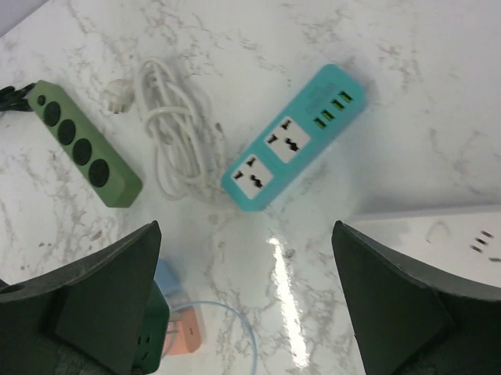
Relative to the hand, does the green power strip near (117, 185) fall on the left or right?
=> left
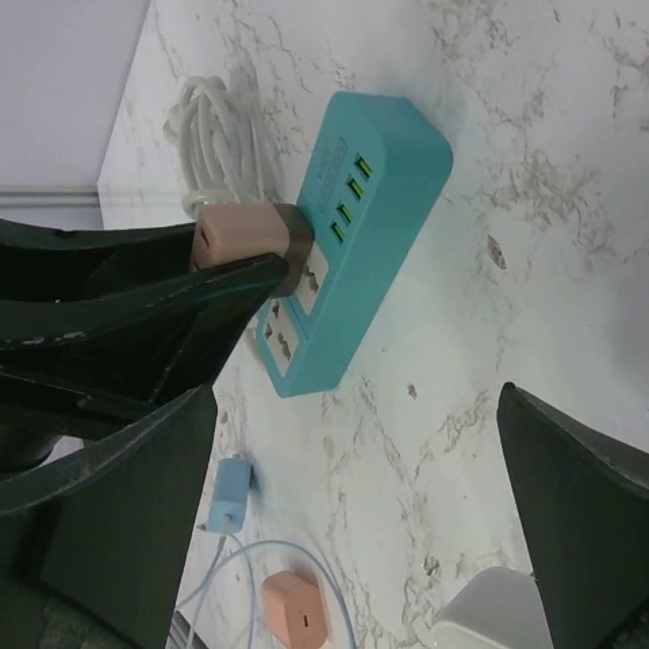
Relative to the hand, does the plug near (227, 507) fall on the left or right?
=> left
